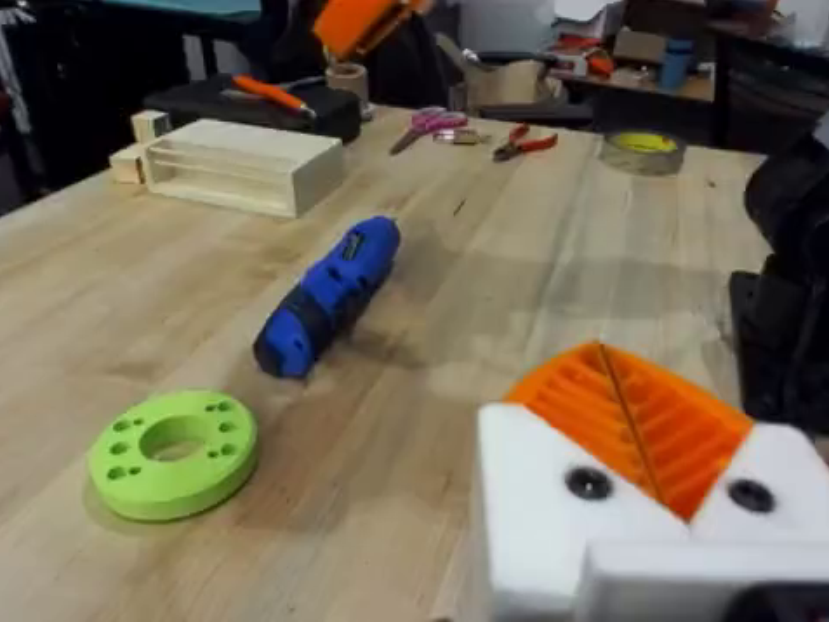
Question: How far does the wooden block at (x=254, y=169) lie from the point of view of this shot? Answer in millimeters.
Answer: The distance from the camera to the wooden block at (x=254, y=169) is 648 millimeters.

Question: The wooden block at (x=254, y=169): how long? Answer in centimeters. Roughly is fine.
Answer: At full length, the wooden block at (x=254, y=169) measures close to 21 centimeters.

